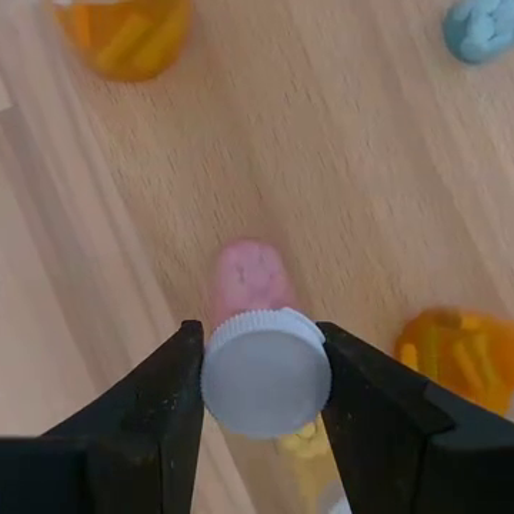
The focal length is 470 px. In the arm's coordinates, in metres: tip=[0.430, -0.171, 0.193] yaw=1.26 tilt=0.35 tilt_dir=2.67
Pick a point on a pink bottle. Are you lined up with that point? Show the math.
Pink bottle: pixel (246, 276)
Where the gripper would land: (266, 337)
Error right in the picture ≈ -0.001 m
Error up in the picture ≈ 0.012 m
Picture right, in the arm's axes = (cos(yaw), sin(yaw)) = (cos(1.26), sin(1.26)) = (0.306, 0.952)
Picture up, in the arm's axes = (-sin(yaw), cos(yaw)) = (-0.952, 0.306)
Move = error right × picture right + error up × picture up = -0.001 × (0.306, 0.952) + 0.012 × (-0.952, 0.306) = (-0.012, 0.003) m
Target = tip + move = (0.430, -0.171) + (-0.012, 0.003) = (0.418, -0.168) m
Length of the move = √((-0.012)² + 0.003²) = 0.012 m
Lined up (within 0.02 m)? 0.012 < 0.02, so yes
